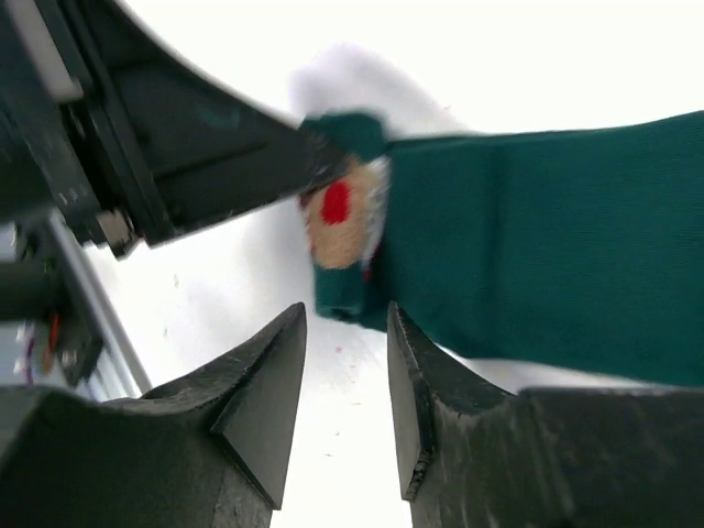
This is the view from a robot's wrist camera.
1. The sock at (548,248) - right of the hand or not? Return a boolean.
True
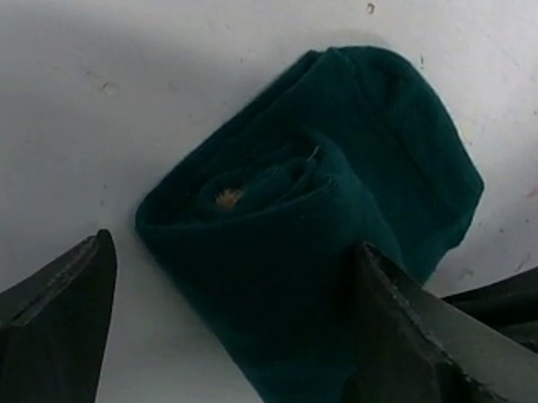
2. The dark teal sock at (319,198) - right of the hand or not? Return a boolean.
True
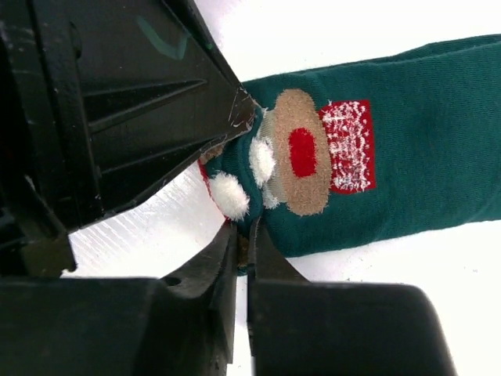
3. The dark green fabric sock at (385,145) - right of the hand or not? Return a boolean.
True
